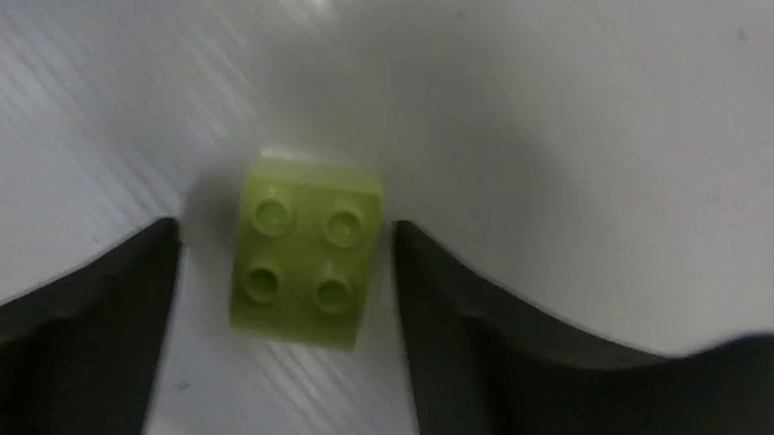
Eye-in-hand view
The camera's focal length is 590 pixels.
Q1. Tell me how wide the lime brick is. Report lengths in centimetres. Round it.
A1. 3cm.

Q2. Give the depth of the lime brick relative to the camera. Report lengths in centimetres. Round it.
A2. 13cm.

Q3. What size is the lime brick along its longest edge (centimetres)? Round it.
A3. 4cm.

